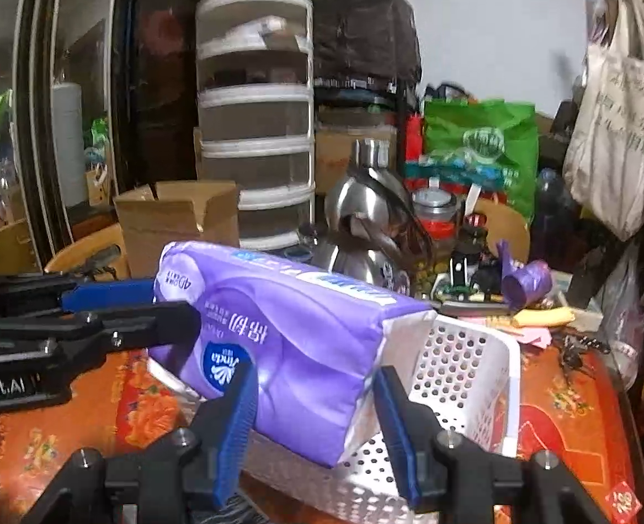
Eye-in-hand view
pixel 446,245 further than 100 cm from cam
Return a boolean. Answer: false
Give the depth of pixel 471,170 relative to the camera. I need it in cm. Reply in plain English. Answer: The distance from the camera to pixel 471,170 is 91.3 cm.
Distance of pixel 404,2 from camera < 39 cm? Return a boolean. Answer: false
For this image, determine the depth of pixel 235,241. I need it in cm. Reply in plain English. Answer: Seen from the camera, pixel 235,241 lies at a depth of 61.0 cm.
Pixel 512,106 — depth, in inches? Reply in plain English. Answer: Looking through the camera, pixel 512,106 is about 32.3 in away.
